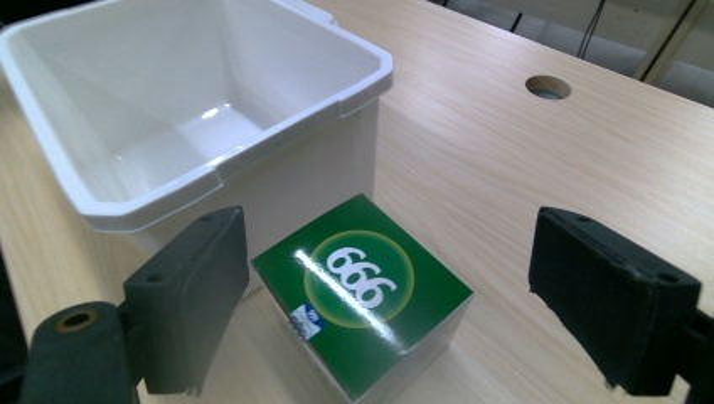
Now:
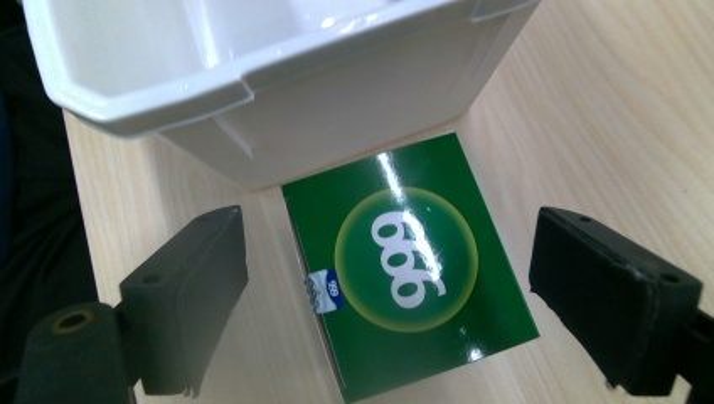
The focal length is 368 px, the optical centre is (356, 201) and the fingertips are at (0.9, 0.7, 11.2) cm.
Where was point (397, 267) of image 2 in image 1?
[355, 283]
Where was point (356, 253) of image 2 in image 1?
[321, 284]
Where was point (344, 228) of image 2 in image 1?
[307, 272]
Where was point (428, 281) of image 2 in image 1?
[381, 284]
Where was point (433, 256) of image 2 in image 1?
[379, 267]
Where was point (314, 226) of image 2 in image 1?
[284, 279]
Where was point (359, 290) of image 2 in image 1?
[333, 308]
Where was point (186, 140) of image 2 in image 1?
[164, 232]
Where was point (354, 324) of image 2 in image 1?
[337, 335]
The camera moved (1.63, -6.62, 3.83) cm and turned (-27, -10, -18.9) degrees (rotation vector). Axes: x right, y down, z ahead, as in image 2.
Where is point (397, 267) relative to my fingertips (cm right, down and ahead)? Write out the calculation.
In image 1: (355, 283)
Lens distortion: small
With the camera's turn undone = (355, 283) rotated by (27, 10, 18.9) degrees = (422, 115)
Disparity in y = 115 − 267 = -152 px
Pixels from centre = 115 − 201 = -86 px
Depth = (focal length × move down − pixels from centre × move ahead) ÷ disparity = (368 × (-6.62) − (-86) × 3.83) ÷ (-152) = (-2436.16 − (-329.38)) ÷ (-152) = -2106.78 ÷ (-152) = 13.9 cm
Right of the camera = (x − centre x) × depth ÷ focal length = (397 − 356) × 13.9 ÷ 368 = 1.5 cm
Down from the camera = (y − centre y) × depth ÷ focal length = (267 − 201) × 13.9 ÷ 368 = 2.5 cm
Offset = (right, down, depth) − fingertips = (1.5, 2.5, 13.9) − (0.9, 0.7, 11.2) = (0.6, 1.8, 2.7) cm
Between the fingers? no
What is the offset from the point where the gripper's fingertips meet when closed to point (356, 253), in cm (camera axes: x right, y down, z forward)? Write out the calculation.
In image 1: (321, 284)
Lens distortion: small
With the camera's turn undone = (321, 284) rotated by (27, 10, 18.9) degrees = (389, 105)
Disparity in y = 105 − 253 = -148 px
Pixels from centre = 105 − 201 = -96 px
Depth = (focal length × move down − pixels from centre × move ahead) ÷ disparity = (368 × (-6.62) − (-96) × 3.83) ÷ (-148) = (-2436.16 − (-367.68)) ÷ (-148) = -2068.48 ÷ (-148) = 14.0 cm
Right of the camera = (x − centre x) × depth ÷ focal length = (356 − 356) × 14.0 ÷ 368 = 0.0 cm
Down from the camera = (y − centre y) × depth ÷ focal length = (253 − 201) × 14.0 ÷ 368 = 2.0 cm
Offset = (right, down, depth) − fingertips = (0.0, 2.0, 14.0) − (0.9, 0.7, 11.2) = (-0.9, 1.3, 2.8) cm
Between the fingers? no
